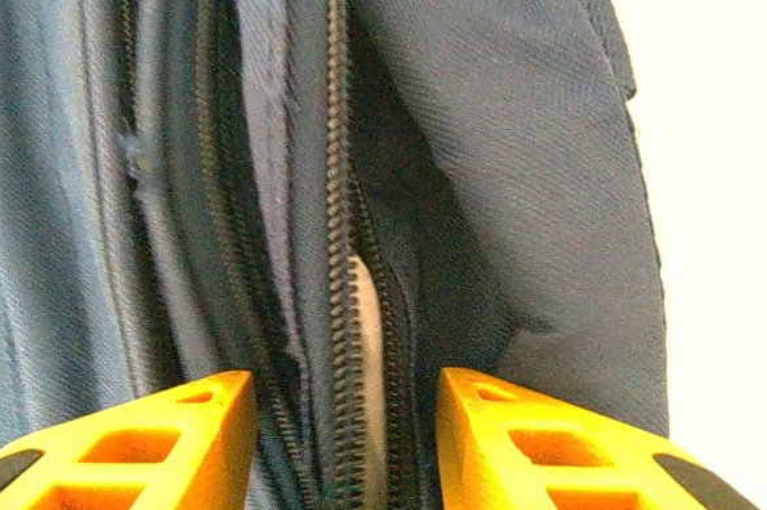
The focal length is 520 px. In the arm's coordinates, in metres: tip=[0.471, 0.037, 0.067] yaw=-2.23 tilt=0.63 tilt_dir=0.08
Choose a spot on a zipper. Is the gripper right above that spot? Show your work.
Zipper: pixel (345, 276)
Going straight down, the gripper lands at: (354, 404)
Gap right in the image ≈ 0.007 m
Gap up in the image ≈ 0.026 m
Image right, in the arm's axes = (cos(yaw), sin(yaw)) = (cos(-2.23), sin(-2.23)) = (-0.612, -0.790)
Image up, in the arm's axes = (-sin(yaw), cos(yaw)) = (0.790, -0.612)
Move = gap right × image right + gap up × image up = 0.007 × (-0.612, -0.790) + 0.026 × (0.790, -0.612) = (0.016, -0.021) m
New position = tip + move = (0.471, 0.037) + (0.016, -0.021) = (0.487, 0.016) m
Length of the move = √(0.016² + (-0.021)²) = 0.026 m
Lined up (within 0.02 m)? 0.026 ≥ 0.02, so no
